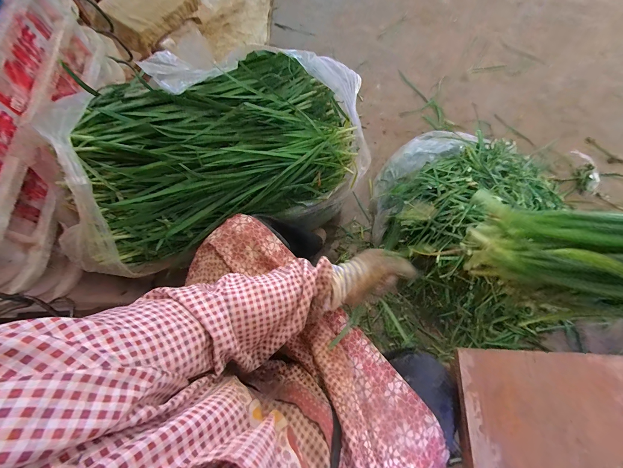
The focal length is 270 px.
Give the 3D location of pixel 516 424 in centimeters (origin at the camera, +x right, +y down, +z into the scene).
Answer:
(28.7, 26.6, 38.1)

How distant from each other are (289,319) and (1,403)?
26.5 cm

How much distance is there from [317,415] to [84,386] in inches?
11.12

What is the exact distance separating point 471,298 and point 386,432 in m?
0.485

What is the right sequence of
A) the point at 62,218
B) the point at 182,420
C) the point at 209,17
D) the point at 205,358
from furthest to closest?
the point at 209,17 > the point at 62,218 > the point at 205,358 > the point at 182,420

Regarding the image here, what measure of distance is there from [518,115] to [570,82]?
0.299m

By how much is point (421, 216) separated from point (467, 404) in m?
0.473

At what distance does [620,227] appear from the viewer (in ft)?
0.706

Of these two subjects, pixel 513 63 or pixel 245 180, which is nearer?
pixel 245 180

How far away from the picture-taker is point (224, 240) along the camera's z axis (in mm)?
443

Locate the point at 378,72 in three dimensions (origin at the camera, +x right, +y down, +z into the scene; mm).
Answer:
(279, -666, 1128)

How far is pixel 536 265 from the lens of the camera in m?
0.252

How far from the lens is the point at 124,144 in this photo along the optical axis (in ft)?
1.418

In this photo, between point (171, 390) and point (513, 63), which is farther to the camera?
point (513, 63)

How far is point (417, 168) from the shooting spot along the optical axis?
0.793 m

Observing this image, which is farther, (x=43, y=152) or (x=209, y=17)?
(x=209, y=17)

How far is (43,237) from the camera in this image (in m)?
0.470

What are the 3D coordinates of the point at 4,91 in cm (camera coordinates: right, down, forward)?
(-48.9, -22.6, 43.4)

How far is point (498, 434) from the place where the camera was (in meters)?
0.380

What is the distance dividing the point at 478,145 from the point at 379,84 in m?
0.538

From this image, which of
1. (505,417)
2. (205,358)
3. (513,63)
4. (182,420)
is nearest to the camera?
(182,420)

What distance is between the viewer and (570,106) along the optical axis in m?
1.090

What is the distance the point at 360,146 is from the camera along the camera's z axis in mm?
614
